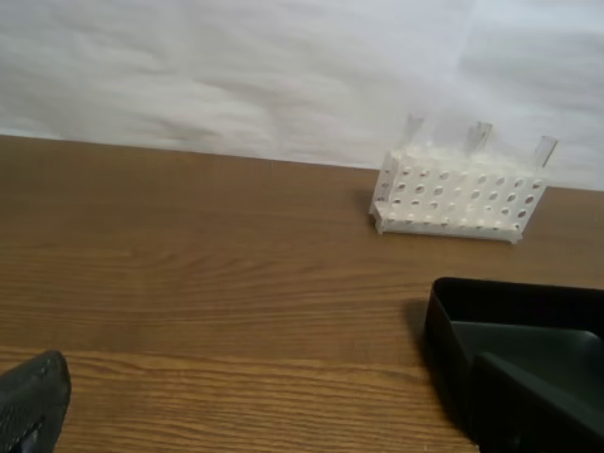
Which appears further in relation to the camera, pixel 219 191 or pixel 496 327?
pixel 219 191

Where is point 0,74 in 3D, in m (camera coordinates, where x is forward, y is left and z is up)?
(0.522, 0.415, 0.209)

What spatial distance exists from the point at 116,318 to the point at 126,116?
365 millimetres

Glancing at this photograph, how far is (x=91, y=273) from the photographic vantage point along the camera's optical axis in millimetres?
348

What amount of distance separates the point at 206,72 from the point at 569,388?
524 mm

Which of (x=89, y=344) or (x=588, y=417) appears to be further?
(x=89, y=344)

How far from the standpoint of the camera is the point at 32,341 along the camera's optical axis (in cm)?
27.9

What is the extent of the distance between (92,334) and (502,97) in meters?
0.609

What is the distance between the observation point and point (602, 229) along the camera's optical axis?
590mm

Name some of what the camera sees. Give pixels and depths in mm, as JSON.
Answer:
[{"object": "plain white wall", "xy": [149, 63], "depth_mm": 534}]

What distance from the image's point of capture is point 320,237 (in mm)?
460

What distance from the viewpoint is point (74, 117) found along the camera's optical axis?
563mm

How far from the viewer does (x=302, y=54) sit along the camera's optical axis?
55.0 cm

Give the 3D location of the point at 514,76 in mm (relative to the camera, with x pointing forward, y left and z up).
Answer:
(596, -295, 211)

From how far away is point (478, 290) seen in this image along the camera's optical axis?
0.354 metres

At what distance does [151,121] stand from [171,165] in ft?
0.267

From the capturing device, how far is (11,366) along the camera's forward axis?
25.9 cm

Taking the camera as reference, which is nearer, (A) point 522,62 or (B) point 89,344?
(B) point 89,344
